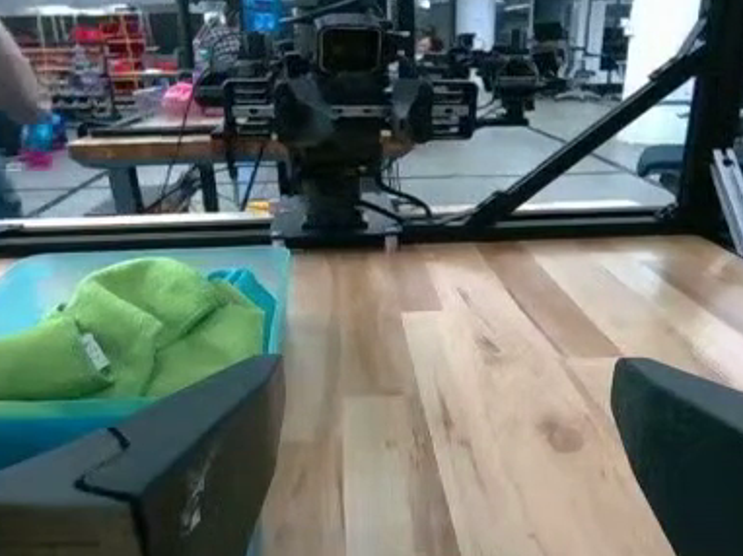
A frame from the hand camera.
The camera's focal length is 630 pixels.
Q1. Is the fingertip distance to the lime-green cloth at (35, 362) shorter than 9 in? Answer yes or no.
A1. no

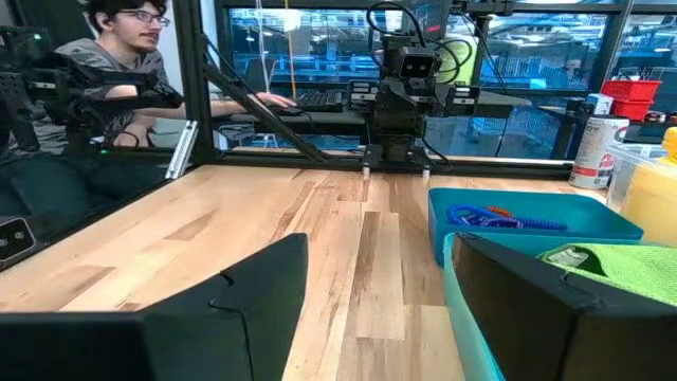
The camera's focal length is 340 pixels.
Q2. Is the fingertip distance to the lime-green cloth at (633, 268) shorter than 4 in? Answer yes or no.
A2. no

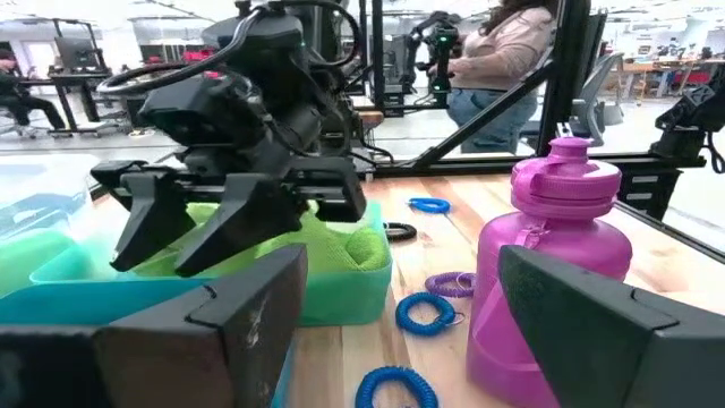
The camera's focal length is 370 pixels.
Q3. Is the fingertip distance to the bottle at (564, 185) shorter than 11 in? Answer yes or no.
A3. yes

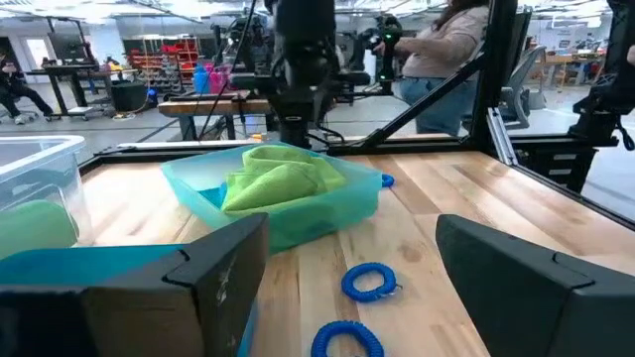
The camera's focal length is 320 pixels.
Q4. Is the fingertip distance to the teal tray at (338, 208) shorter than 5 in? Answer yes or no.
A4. no

